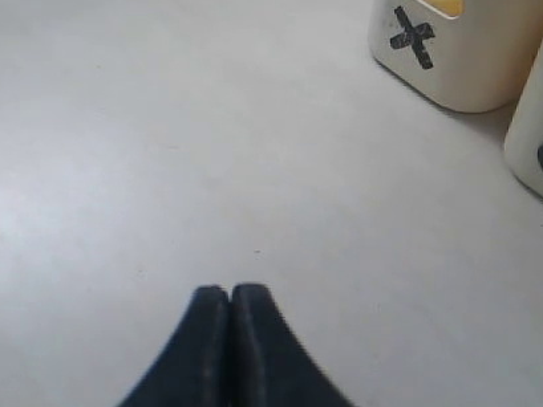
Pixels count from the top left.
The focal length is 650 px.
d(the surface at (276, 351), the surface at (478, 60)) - 527 millimeters.
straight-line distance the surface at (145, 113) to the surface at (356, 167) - 194 millimeters.
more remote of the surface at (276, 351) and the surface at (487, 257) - The surface at (487, 257).
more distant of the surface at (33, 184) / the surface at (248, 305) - The surface at (33, 184).
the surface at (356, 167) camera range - 560 millimeters.
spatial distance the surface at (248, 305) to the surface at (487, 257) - 433 millimeters.
